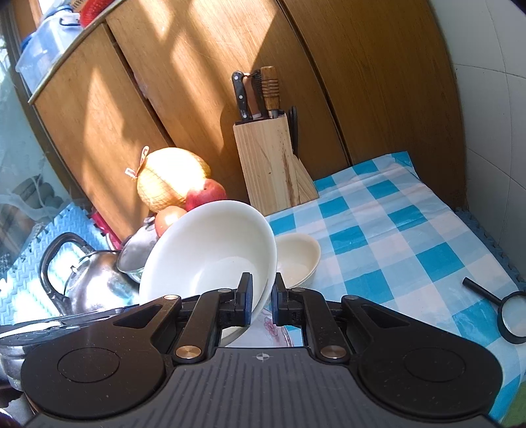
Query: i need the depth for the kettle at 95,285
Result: 45.4cm
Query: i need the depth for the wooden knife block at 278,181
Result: 51.6cm
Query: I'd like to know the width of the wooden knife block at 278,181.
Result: 11.3cm
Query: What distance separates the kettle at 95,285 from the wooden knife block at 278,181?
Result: 47.9cm
